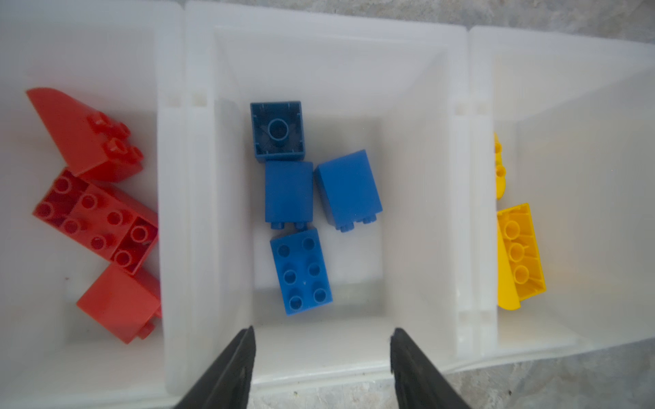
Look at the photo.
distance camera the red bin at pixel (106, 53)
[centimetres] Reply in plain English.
In camera coordinates, the red bin at pixel (106, 53) has a depth of 10.0 centimetres.

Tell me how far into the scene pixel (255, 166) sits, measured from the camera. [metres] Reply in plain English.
The distance from the camera to pixel (255, 166) is 0.168 metres.

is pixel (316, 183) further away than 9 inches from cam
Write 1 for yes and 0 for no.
0

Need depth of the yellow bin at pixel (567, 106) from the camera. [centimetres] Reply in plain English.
The estimated depth of the yellow bin at pixel (567, 106) from the camera is 15.2 centimetres.

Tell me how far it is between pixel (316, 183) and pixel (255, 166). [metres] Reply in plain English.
The segment joining pixel (316, 183) and pixel (255, 166) has a length of 0.046 metres.

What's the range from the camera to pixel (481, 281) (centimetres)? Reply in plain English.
The distance between the lens and pixel (481, 281) is 10.4 centimetres.

